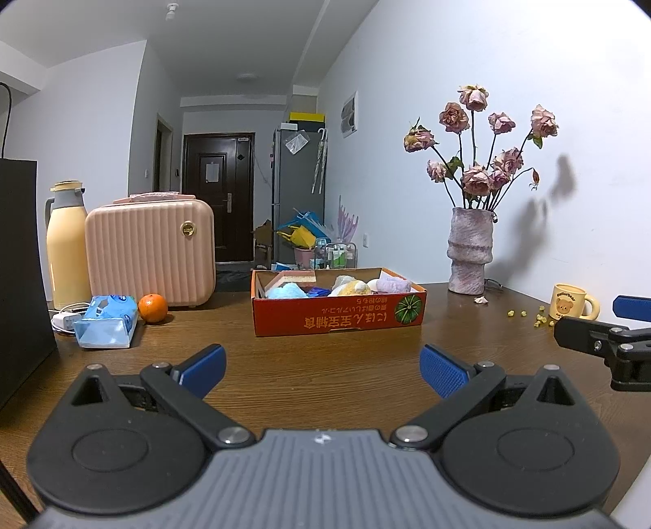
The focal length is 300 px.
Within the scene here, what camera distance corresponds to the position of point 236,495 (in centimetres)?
4.1

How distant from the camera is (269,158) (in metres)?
4.704

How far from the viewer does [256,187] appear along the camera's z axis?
4.771 m

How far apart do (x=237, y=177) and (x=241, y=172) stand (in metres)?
0.094

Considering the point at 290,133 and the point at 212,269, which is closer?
the point at 212,269

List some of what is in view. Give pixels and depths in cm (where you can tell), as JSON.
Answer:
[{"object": "black bag", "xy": [20, 265]}, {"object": "bear mug", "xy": [570, 303], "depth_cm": 54.5}, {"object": "striped cake-shaped sponge", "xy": [299, 278], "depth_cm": 57.3}, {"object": "yellow flask", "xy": [65, 248], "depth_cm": 51.5}, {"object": "blue tissue pack", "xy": [108, 322], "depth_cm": 40.6}, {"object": "lilac plush", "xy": [391, 284], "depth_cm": 59.9}]

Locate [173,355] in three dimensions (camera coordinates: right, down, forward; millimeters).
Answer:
(-238, 131, 428)

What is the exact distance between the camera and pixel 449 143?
1154mm

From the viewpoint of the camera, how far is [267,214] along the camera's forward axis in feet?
16.131

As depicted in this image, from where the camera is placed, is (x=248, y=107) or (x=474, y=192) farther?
(x=248, y=107)

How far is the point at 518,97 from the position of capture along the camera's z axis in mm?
721

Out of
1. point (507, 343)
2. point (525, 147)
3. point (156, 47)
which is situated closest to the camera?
point (507, 343)

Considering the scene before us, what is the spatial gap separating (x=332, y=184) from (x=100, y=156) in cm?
235.7

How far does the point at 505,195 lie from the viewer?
87.5 centimetres

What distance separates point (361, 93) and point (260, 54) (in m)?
1.637

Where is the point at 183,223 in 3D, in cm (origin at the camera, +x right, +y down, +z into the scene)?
(-29.2, -10.2, 58.2)

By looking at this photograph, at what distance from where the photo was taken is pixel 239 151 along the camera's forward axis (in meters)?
4.554

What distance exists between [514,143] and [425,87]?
27.21 inches
